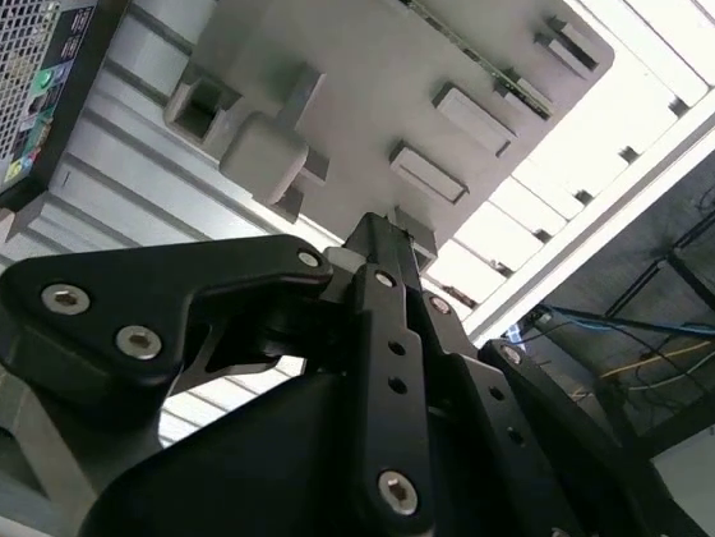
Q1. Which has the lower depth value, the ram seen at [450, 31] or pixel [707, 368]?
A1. The ram seen at [450, 31].

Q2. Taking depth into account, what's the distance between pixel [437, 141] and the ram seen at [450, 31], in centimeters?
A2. 7 cm.

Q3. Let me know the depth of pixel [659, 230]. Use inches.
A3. 51 in.

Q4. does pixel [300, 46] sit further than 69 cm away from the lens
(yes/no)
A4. No.

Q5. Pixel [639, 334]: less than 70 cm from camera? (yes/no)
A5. No.

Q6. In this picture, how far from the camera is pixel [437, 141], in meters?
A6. 0.34 m.

